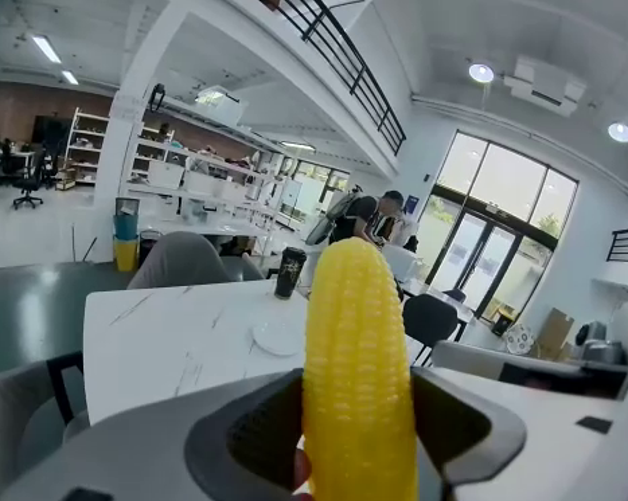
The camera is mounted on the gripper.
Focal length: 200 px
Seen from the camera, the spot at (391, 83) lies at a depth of 3591 mm.
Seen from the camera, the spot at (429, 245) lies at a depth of 4566 mm.
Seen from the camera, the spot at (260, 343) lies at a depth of 492 mm.
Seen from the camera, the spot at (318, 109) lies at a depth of 2686 mm.
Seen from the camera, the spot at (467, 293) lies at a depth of 3987 mm.
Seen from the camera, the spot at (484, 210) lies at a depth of 3791 mm.
